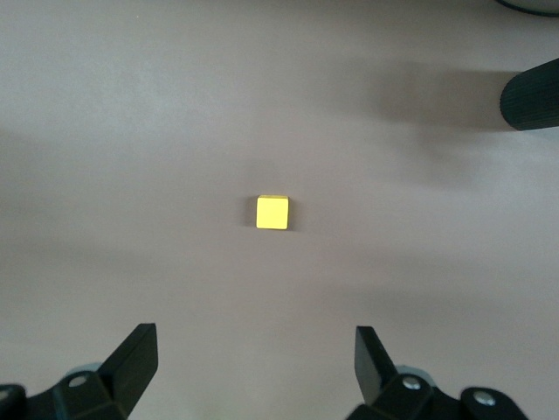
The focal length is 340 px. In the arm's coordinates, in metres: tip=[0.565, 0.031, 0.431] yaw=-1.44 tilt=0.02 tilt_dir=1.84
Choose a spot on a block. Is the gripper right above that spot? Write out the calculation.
Block: at (272, 213)
Going straight down, the gripper lands at: (278, 220)
Offset right in the image ~ -0.009 m
Offset up in the image ~ 0.012 m
Image right, in the arm's axes = (cos(yaw), sin(yaw)) = (cos(-1.44), sin(-1.44)) = (0.130, -0.991)
Image up, in the arm's axes = (-sin(yaw), cos(yaw)) = (0.991, 0.130)
Move = offset right * image right + offset up * image up = -0.009 * (0.130, -0.991) + 0.012 * (0.991, 0.130) = (0.011, 0.010) m
Goal = tip + move = (0.565, 0.031) + (0.011, 0.010) = (0.576, 0.041) m
Length of the move = sqrt(0.011**2 + 0.010**2) = 0.015 m
Lined up (within 0.02 m)? 0.015 < 0.02, so yes
